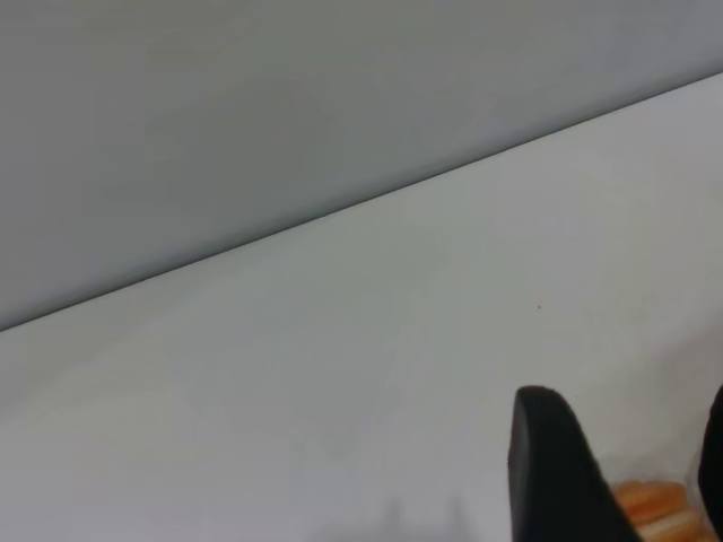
What is the range offset of the spot at (608, 182) behind the spot at (651, 504) (cm)? No need to be exact.
Answer:
13
Now find how far the spot at (651, 504) is from the spot at (184, 184). Report lengths in cm. No need to be exact.
Answer:
34
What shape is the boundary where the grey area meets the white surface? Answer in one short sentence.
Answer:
It is a straight line running diagonally across the view.
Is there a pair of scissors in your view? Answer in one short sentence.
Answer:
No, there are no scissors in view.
Which is farther away in this picture, the spot at (550, 459) or the spot at (184, 184)?
Answer:
spot at (184, 184)
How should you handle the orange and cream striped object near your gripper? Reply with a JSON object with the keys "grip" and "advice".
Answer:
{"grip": "gentle", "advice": "Only part of it is in view and it may be soft, so bring more of it into view, then close the fingers slowly around it without squeezing hard."}
